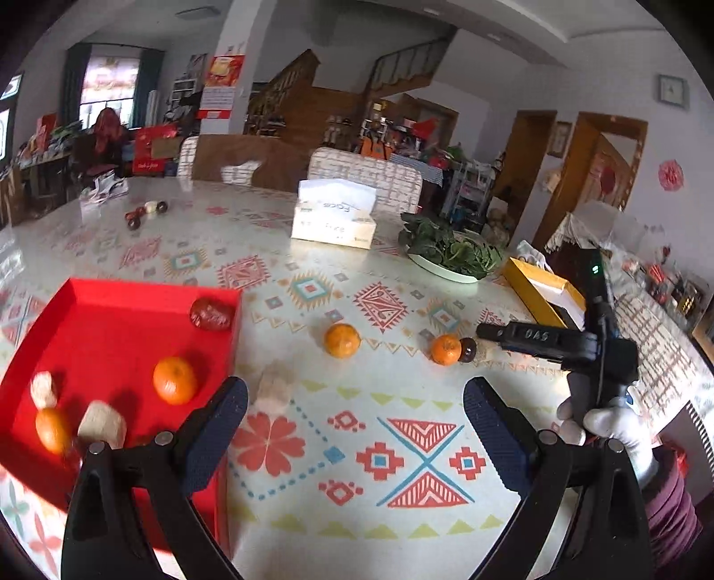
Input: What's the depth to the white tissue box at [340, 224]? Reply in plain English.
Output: From the lens, the white tissue box at [340, 224] is about 447 mm away.
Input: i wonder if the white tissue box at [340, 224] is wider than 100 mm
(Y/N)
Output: N
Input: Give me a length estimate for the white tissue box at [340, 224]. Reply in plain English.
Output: Along its longest axis, the white tissue box at [340, 224] measures 137 mm.
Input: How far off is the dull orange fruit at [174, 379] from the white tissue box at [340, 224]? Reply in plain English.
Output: In the real scene, the white tissue box at [340, 224] and the dull orange fruit at [174, 379] are separated by 357 mm, point to point.
